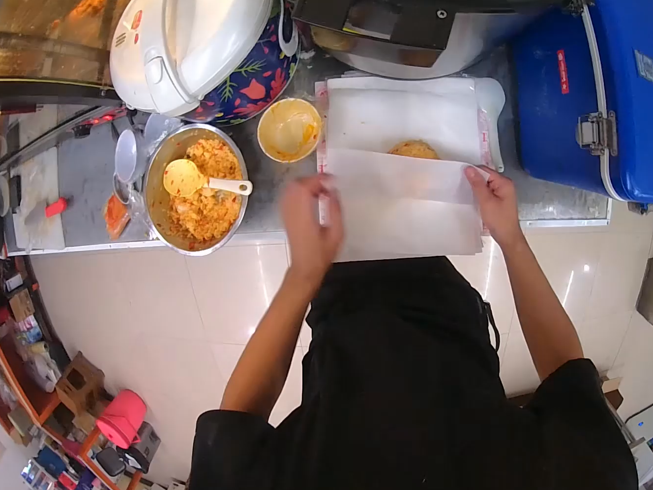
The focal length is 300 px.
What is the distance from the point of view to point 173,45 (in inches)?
10.36

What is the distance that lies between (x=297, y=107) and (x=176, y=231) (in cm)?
30.1

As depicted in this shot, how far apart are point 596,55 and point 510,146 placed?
0.279 m

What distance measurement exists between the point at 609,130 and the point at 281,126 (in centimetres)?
45.8

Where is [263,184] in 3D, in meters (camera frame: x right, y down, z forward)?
(-0.114, -0.106, 0.528)

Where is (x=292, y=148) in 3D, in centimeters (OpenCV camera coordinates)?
(-5.9, -15.7, 47.8)

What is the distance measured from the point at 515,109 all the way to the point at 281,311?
1.698 feet

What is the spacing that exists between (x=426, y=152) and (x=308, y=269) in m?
0.247

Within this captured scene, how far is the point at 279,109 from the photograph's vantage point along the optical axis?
1.487ft

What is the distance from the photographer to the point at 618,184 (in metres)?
0.199

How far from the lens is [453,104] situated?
43.7cm

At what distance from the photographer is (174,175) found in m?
0.495

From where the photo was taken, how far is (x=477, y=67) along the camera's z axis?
42.0 centimetres

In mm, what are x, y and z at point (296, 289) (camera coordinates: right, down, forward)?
(-41, 59, 404)

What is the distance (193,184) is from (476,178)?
0.469 m

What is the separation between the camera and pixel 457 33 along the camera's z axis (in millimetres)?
310

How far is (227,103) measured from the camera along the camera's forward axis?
37.3cm

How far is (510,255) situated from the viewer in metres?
0.396
